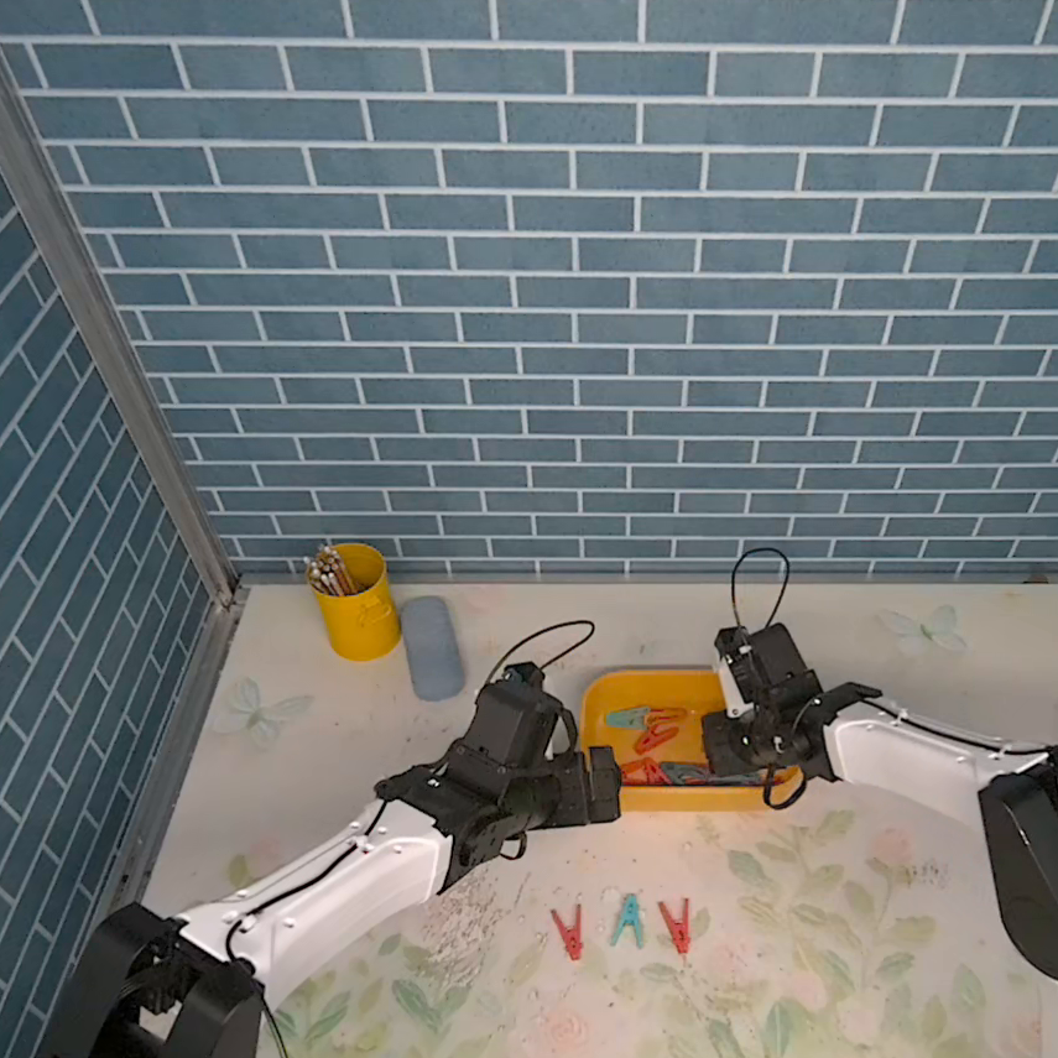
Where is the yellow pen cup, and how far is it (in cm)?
(363, 623), 107.7 cm
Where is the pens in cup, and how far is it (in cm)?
(326, 572), 100.0 cm
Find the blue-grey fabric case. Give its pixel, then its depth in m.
(433, 655), 1.120 m
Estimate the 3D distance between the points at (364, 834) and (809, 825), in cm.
56.2
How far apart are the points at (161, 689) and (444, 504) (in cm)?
41.8
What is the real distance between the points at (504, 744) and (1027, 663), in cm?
77.5
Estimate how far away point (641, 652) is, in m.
1.158
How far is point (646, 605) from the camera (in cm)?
122.0
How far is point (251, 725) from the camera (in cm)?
108.2
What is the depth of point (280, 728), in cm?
107.6
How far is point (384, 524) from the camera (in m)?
1.198
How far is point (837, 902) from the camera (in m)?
0.944
